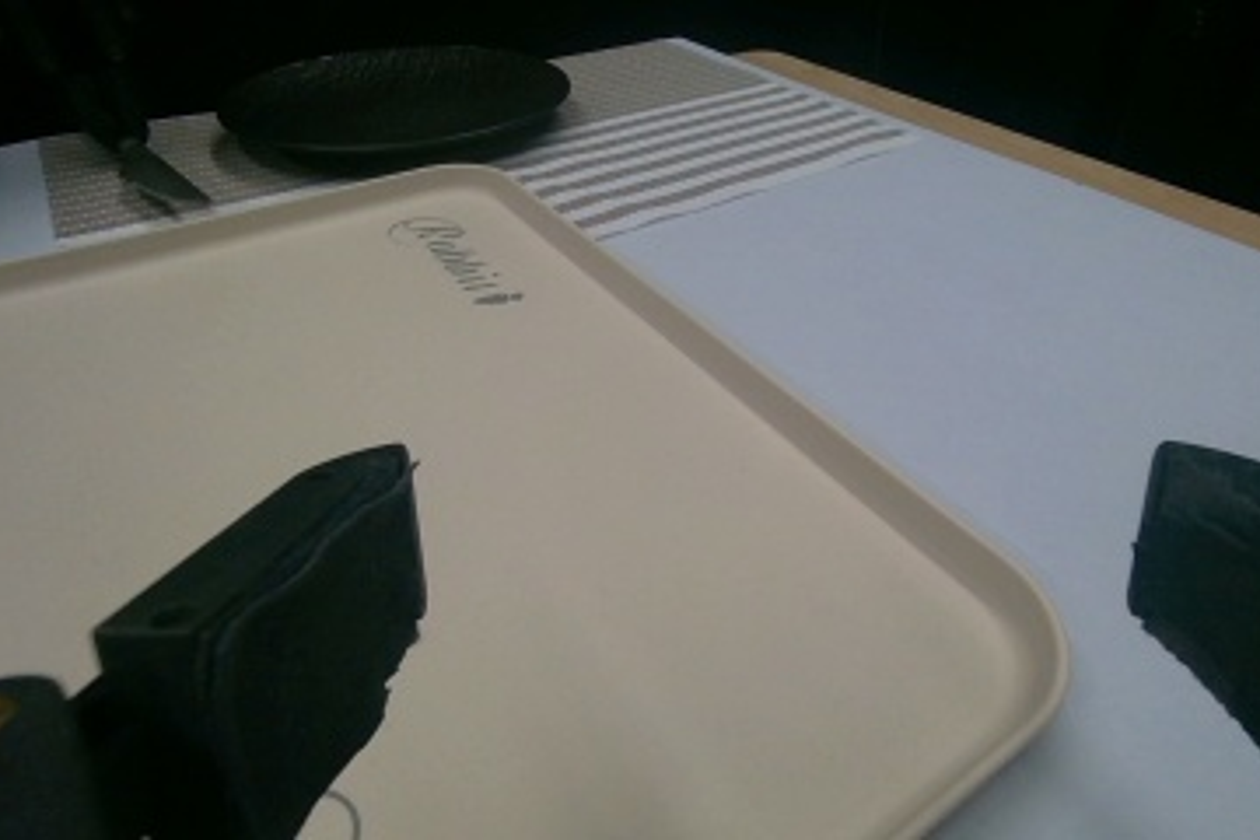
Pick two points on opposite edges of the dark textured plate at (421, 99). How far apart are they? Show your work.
Physical span ≈ 20.9 cm
Edges: (218, 115), (567, 90)
Span in the image = √((567 - 218)² + (115 - 90)²) = 350 px
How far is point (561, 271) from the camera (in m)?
0.340
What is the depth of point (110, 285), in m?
0.327
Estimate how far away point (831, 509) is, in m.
0.231
